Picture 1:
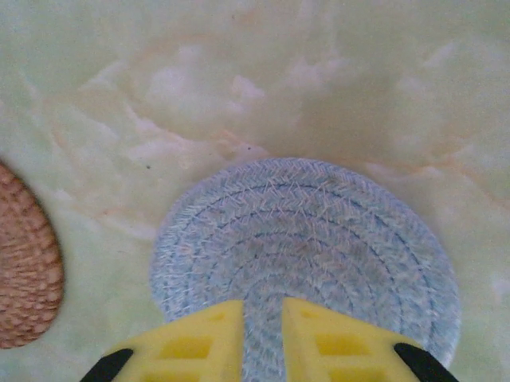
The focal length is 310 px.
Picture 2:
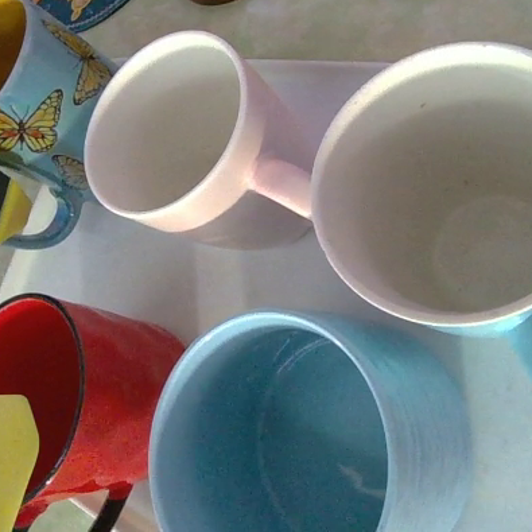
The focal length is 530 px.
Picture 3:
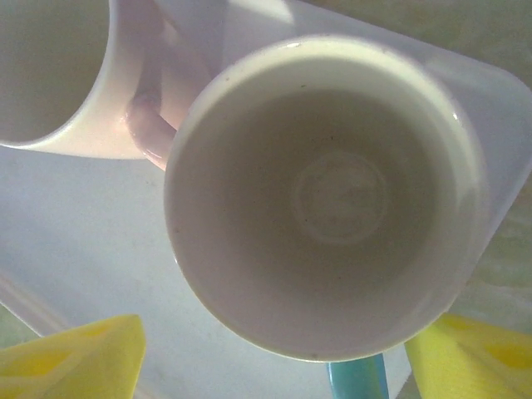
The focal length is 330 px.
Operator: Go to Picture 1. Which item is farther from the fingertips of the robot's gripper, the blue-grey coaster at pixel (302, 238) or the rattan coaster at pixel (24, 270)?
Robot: The rattan coaster.
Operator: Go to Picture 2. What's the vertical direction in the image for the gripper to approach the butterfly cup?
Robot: Up.
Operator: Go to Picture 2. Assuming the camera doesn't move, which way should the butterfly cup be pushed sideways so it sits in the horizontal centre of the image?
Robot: Right.
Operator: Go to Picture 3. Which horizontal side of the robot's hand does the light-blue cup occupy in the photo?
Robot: Right.
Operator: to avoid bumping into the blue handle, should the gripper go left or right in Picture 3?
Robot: Left.
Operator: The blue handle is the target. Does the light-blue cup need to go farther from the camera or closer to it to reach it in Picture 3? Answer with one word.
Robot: Closer.
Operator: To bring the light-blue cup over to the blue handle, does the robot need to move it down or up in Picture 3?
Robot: Down.
